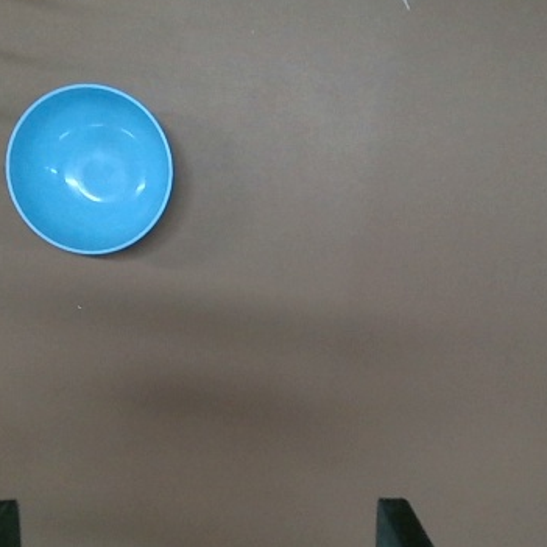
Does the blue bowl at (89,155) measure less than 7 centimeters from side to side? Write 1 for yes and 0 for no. 0
